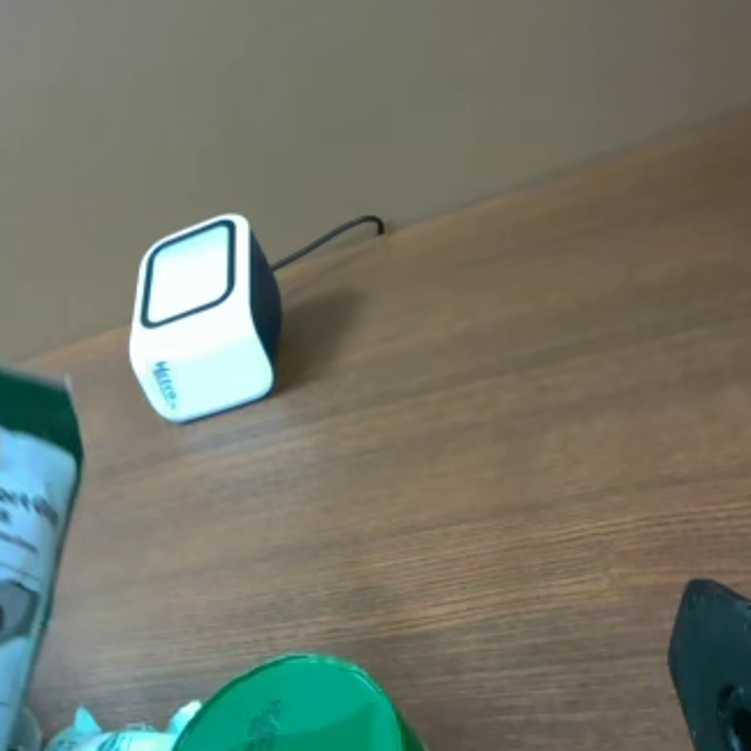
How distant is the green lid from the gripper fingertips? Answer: about 11cm
